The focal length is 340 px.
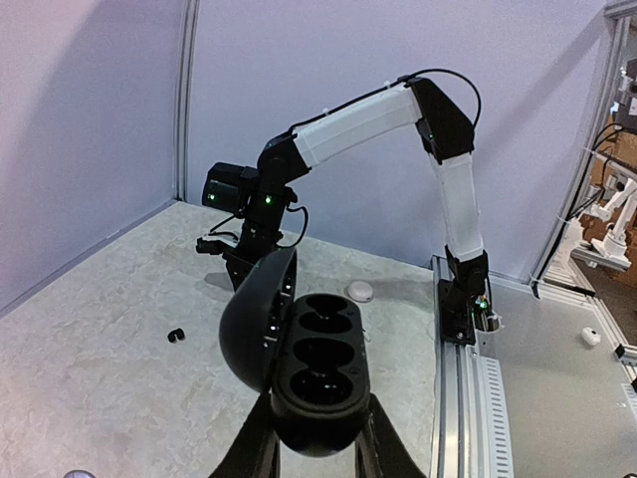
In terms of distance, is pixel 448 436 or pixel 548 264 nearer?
pixel 448 436

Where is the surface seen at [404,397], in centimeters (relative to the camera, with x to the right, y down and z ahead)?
(13.0, 23.9, 44.4)

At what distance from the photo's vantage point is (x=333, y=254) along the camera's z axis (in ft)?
2.532

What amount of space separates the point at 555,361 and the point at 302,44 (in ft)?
2.884

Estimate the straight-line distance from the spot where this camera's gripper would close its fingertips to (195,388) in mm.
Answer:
387

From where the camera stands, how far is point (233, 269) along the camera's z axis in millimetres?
536

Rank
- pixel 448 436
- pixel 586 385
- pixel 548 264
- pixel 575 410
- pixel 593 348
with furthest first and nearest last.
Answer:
1. pixel 548 264
2. pixel 593 348
3. pixel 586 385
4. pixel 575 410
5. pixel 448 436

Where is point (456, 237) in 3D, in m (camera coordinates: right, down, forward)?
(0.233, 0.006, 0.529)

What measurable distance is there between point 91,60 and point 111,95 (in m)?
0.099

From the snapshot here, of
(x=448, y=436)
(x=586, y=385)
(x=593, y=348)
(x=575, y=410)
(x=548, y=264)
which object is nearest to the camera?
(x=448, y=436)

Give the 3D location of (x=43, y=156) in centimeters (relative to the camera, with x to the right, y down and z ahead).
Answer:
(-49.5, -14.0, 46.9)

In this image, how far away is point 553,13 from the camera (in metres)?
0.505

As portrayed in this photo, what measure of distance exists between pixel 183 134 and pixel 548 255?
1.031 m

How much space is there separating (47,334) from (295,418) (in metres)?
0.561

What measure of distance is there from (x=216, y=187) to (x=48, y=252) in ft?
1.320

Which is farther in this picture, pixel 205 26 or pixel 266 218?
pixel 205 26

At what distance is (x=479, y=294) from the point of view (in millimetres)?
572

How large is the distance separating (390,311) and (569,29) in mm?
740

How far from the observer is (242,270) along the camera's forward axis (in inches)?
20.62

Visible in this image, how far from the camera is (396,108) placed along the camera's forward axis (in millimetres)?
425

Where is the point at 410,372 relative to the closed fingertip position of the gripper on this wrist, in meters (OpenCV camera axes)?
(0.149, 0.166, 0.397)

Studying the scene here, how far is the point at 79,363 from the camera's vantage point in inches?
15.17

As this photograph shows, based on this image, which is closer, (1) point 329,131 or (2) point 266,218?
(1) point 329,131

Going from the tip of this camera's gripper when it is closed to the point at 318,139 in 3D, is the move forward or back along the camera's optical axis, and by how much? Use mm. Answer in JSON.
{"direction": "forward", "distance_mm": 355}

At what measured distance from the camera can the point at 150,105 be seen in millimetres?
723

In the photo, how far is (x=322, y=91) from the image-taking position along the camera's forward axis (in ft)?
2.418

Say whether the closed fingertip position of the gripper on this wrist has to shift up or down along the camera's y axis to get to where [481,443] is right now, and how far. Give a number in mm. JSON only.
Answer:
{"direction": "down", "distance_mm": 241}
